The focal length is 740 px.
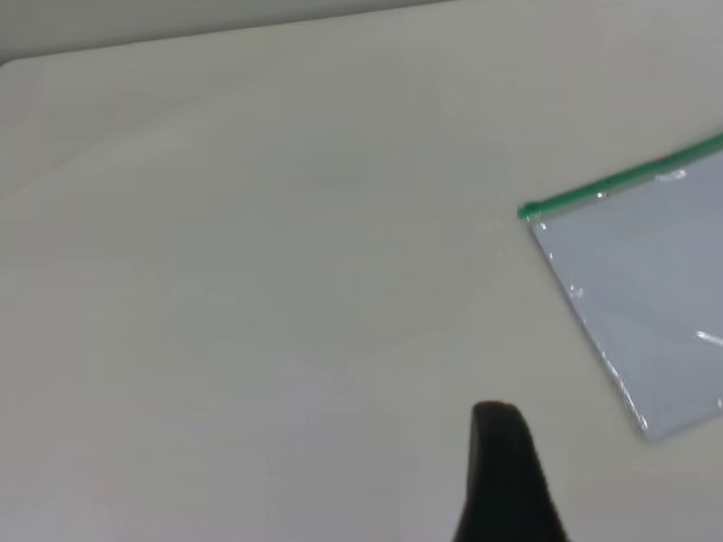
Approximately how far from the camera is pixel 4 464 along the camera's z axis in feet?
2.05

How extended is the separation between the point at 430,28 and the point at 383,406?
395mm

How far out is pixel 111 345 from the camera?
0.66 m

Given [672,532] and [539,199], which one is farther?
[539,199]

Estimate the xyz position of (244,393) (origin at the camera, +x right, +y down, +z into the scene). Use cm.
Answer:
(-10.2, 10.7, 64.1)

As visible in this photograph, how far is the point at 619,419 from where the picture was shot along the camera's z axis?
24.48 inches

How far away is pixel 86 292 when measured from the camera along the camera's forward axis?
679mm

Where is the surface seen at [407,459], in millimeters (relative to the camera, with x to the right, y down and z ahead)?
(39, 158, 616)

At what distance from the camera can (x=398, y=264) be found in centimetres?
67.8

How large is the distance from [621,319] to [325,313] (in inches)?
10.28

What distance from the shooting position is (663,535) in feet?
1.93

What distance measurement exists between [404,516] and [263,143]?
37.3 cm

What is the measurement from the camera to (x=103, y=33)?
767mm

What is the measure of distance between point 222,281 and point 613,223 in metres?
0.36

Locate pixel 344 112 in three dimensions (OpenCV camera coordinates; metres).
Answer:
(-0.017, -0.157, 0.736)

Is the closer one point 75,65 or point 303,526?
point 303,526

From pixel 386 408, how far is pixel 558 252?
213 millimetres

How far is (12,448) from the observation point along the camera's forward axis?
630 mm

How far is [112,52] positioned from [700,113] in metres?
0.59

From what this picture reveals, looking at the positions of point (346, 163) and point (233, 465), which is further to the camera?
point (346, 163)

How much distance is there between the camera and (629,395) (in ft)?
2.05
